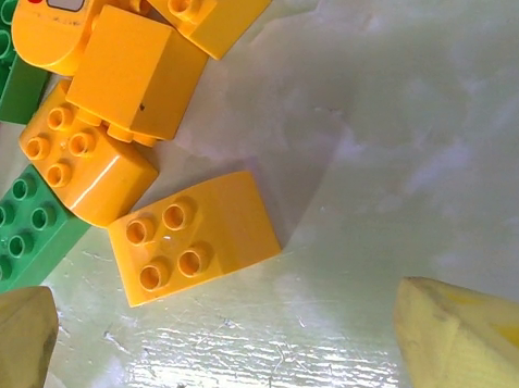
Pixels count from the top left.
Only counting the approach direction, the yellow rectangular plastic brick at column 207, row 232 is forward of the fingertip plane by 0.047 meters.
